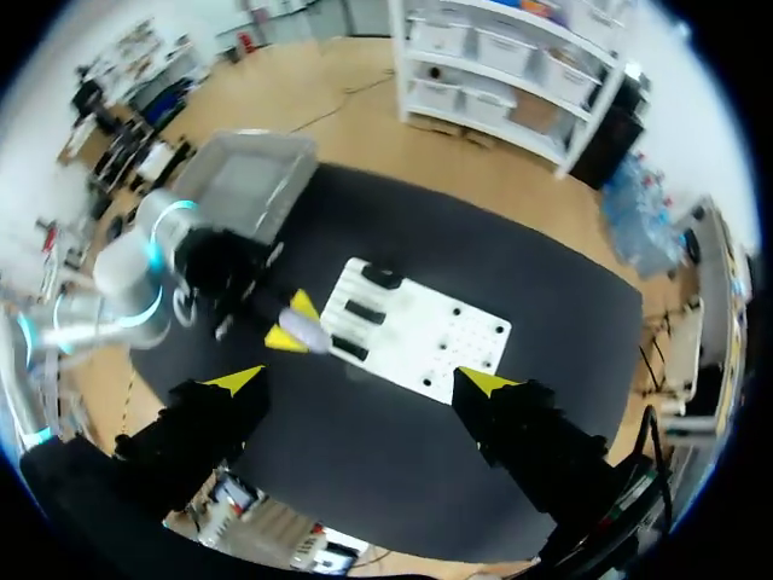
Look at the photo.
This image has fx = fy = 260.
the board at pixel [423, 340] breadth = 16 cm
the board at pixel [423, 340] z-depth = 38 cm
